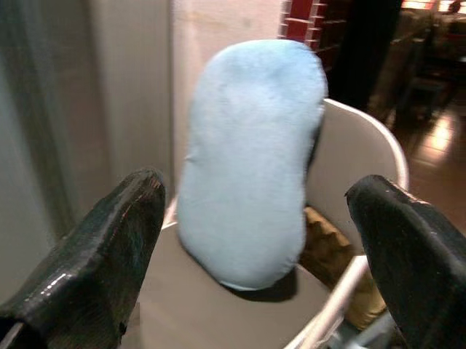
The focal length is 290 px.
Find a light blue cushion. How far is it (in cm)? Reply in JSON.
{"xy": [247, 161], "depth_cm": 47.7}
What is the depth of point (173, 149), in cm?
92.0
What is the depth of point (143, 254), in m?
0.082
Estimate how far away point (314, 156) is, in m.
0.489
